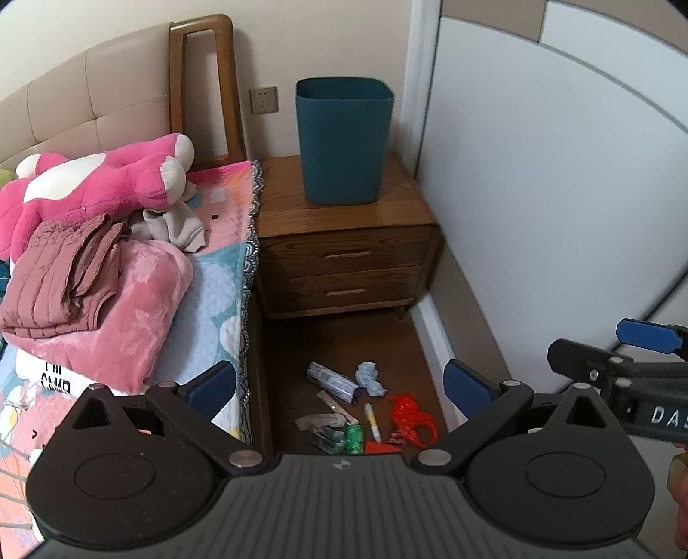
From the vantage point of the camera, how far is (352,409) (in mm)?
908

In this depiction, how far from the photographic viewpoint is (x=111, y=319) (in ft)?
1.30

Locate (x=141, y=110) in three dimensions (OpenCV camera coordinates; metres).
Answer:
(-0.512, -0.453, 0.610)

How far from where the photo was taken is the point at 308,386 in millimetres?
944

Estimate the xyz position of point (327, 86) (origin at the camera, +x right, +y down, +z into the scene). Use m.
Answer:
(-0.037, -0.509, 0.700)

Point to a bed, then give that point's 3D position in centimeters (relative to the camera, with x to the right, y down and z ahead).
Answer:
[215,275], at (-25.2, -2.4, 61.0)

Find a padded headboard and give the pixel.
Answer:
(86, 108)

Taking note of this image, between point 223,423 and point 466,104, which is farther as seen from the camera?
point 466,104

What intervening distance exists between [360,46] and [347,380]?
3.208 ft

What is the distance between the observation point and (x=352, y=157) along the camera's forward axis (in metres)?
0.68

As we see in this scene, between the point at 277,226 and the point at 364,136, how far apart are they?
287 millimetres

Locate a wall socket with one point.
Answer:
(263, 100)

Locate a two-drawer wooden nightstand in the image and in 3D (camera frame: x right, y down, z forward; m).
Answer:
(344,267), at (0.007, -0.054, 0.841)

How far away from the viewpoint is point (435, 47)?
69.1 cm

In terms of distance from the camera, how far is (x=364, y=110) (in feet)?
1.91

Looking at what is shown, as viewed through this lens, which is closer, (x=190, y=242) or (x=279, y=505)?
(x=279, y=505)

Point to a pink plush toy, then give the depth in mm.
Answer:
[99,189], 494 mm

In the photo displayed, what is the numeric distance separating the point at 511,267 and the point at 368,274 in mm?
398

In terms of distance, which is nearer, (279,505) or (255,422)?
(279,505)

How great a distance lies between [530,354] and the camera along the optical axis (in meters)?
0.54

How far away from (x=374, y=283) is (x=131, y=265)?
0.64 meters

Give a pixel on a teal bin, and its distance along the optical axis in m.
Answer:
(344, 142), 0.642 m

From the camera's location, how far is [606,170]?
1.002 ft
